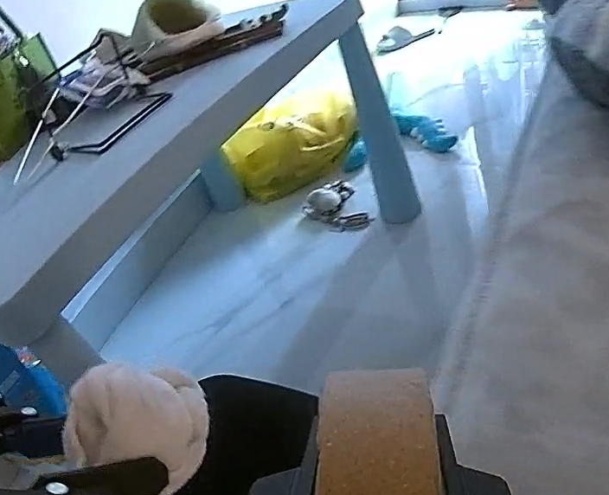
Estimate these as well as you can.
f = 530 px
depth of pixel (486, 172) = 42.3 inches
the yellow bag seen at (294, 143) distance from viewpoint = 47.6 inches
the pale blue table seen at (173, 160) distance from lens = 20.6 inches
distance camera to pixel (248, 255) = 44.1 inches
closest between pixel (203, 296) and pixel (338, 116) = Pixel (203, 296)
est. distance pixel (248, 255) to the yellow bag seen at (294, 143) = 11.2 inches
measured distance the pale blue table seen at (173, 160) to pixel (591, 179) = 15.3 inches
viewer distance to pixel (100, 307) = 42.2 inches
